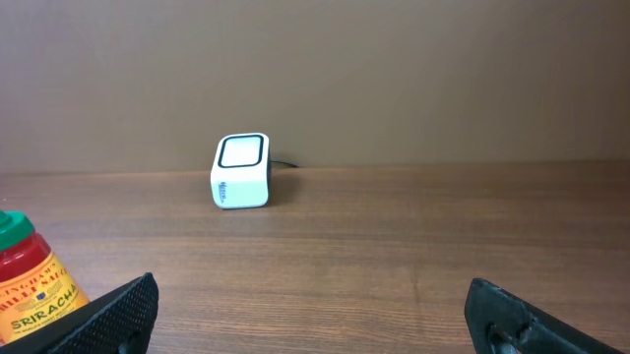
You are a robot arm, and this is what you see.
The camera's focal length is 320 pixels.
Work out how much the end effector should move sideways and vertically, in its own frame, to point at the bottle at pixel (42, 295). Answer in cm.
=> It's 19.3 centimeters to the left and 10.1 centimeters down in the gripper's frame.
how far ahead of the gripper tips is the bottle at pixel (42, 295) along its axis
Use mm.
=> 97 millimeters or so.
